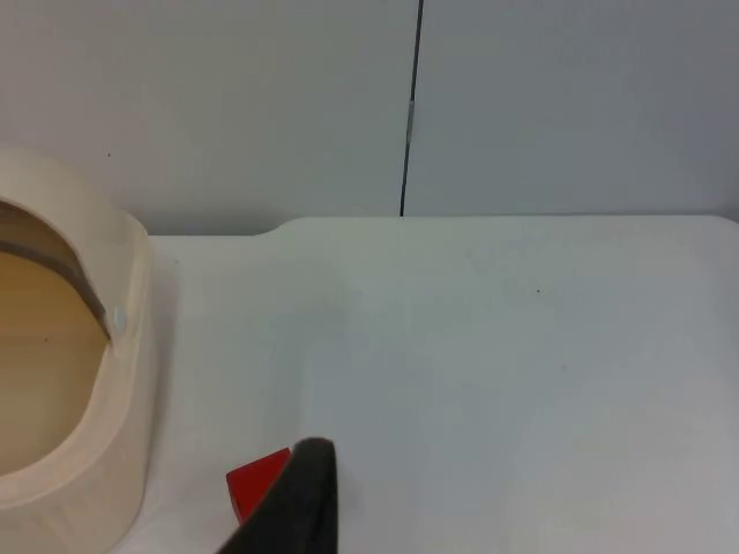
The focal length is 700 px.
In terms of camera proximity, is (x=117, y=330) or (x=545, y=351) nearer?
(x=117, y=330)

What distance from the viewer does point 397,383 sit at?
0.611 meters

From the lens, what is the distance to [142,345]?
0.491 metres

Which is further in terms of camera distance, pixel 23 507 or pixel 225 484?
pixel 225 484

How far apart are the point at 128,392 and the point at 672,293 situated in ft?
1.703

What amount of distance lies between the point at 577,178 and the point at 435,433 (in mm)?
326

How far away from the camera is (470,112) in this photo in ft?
2.170

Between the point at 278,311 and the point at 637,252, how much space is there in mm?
376

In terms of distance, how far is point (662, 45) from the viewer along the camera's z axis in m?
0.619

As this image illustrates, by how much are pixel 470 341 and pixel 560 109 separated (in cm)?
23.5

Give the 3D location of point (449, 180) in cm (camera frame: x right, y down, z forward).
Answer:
(8.4, -12.1, 72.6)

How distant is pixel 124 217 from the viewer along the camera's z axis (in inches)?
20.28

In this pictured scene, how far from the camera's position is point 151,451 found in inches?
21.99

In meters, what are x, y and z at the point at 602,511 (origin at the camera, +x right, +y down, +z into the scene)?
(0.177, 0.163, 0.538)

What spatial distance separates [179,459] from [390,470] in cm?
16.6

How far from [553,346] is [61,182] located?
431 mm

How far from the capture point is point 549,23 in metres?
0.597

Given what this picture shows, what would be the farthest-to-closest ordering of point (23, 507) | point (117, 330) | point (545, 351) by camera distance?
point (545, 351)
point (117, 330)
point (23, 507)

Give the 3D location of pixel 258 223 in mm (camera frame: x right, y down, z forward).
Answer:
(-119, -80, 761)

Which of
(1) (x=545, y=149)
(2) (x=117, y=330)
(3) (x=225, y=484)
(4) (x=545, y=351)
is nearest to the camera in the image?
(2) (x=117, y=330)

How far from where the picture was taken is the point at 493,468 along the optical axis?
1.835ft

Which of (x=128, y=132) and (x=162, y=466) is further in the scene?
(x=128, y=132)

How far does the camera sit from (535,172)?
2.377ft
